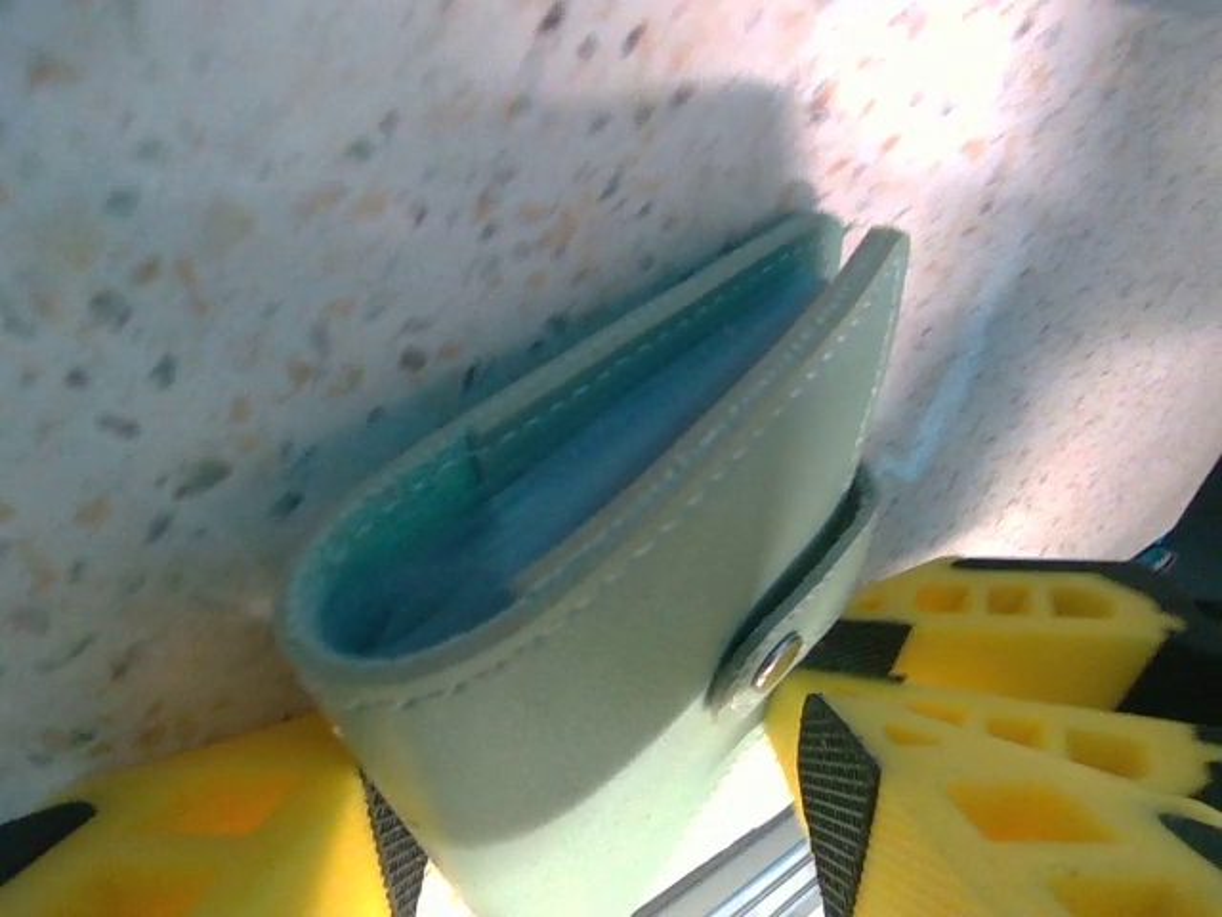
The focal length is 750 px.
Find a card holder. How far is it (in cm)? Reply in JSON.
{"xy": [545, 625], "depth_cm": 6.2}
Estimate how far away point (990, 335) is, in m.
0.15
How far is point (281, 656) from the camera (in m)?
0.08
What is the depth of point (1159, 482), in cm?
37.8
